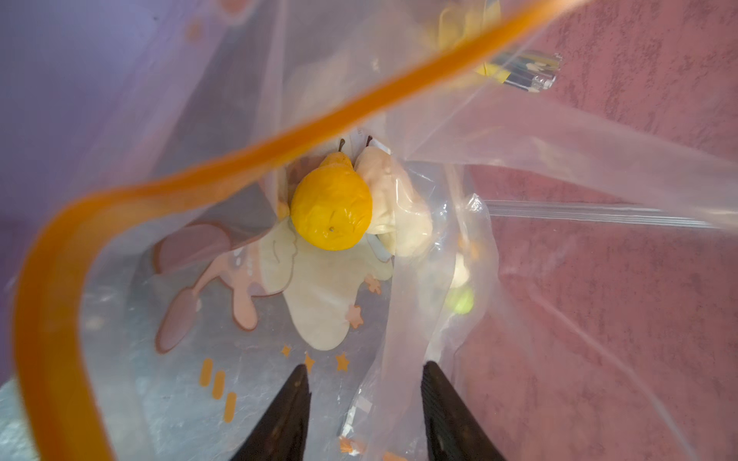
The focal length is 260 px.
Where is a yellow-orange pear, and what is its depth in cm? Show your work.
Position in the image: (331, 206)
Edge pixels: (303, 237), (362, 178)
Size in the image = √((362 - 303)² + (237 - 178)²) = 83 px
Physical size ≈ 6.9 cm
Depth = focal length × physical size / size in the image = 260 × 6.9 / 83 = 21.6 cm
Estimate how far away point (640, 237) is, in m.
0.611
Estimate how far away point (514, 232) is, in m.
0.758
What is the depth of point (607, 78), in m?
0.418
